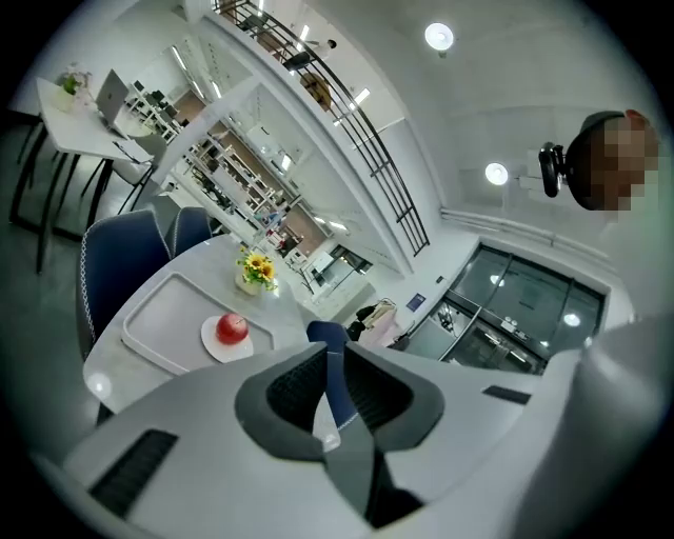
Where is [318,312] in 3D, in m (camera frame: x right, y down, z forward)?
(-0.505, 1.309, 4.586)

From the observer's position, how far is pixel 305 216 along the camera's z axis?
5803 mm

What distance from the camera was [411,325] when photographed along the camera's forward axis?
3246mm

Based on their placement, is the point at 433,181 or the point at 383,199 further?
the point at 433,181

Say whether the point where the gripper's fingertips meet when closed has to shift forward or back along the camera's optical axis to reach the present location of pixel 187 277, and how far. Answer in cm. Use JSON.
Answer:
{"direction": "forward", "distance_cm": 30.5}

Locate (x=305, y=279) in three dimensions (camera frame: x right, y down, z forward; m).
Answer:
(-1.166, 0.460, 6.170)

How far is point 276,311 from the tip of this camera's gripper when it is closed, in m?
0.750

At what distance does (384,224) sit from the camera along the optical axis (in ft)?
10.896

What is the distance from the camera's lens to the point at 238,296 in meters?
0.597

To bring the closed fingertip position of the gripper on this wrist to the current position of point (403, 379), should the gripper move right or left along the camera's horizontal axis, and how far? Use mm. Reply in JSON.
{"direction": "right", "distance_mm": 23}

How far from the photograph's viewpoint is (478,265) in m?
3.273

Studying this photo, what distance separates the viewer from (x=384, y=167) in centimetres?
296.7

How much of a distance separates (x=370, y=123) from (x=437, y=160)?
2083 millimetres

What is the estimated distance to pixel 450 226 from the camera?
4.132 m

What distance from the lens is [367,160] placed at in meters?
2.757

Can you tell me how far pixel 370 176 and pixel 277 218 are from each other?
186.2 centimetres

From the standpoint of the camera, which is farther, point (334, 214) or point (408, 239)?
point (334, 214)

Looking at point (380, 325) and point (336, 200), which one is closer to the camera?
point (380, 325)

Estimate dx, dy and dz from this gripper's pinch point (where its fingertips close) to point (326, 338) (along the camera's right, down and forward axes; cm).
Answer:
(-6.9, 44.5, 95.8)

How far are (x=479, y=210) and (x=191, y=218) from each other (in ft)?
17.453

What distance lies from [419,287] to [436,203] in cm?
246.4

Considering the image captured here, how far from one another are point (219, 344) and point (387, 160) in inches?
150.65

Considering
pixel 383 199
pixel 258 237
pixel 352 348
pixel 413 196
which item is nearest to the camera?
pixel 352 348

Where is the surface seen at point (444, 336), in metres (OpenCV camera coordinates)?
(2.383, 1.501, 2.935)

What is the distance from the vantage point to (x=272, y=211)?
271.5cm

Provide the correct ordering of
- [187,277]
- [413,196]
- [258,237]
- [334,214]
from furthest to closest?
[334,214]
[413,196]
[258,237]
[187,277]

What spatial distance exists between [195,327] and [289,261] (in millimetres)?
5799
